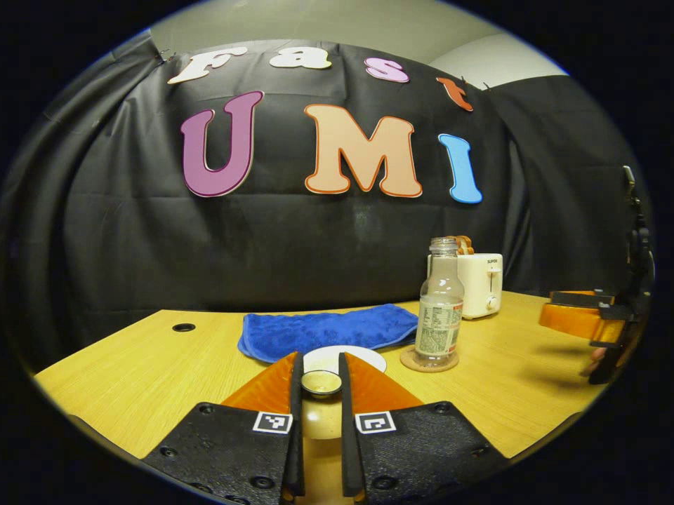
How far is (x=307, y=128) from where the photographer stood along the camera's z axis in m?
0.526

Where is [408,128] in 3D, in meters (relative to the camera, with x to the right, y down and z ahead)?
(0.241, -0.464, 0.607)

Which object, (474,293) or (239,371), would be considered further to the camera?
(474,293)

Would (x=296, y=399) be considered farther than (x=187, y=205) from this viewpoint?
No

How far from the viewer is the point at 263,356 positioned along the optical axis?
270 mm

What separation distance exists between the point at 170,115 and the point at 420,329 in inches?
34.75

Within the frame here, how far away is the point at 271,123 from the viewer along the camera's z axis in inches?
19.75

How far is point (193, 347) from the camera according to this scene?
0.961 ft

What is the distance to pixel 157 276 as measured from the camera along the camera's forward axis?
454 mm

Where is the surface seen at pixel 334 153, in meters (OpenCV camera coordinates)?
(-0.003, -0.295, 0.540)

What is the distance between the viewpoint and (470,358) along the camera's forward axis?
0.256m

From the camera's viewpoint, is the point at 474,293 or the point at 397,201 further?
the point at 397,201

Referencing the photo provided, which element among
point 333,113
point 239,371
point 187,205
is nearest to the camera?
point 239,371

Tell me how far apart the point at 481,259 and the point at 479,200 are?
0.411m

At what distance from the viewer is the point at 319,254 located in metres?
0.560

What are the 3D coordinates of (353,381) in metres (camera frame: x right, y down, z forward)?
(0.011, 0.082, 0.107)

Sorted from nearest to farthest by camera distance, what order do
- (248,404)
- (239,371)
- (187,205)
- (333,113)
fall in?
(248,404) → (239,371) → (187,205) → (333,113)

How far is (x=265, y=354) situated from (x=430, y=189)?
25.45 inches

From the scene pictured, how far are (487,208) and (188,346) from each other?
983mm

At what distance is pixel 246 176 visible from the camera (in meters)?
0.453

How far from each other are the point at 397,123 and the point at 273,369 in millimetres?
775

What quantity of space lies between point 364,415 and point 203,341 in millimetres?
378

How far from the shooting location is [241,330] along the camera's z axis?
0.409m
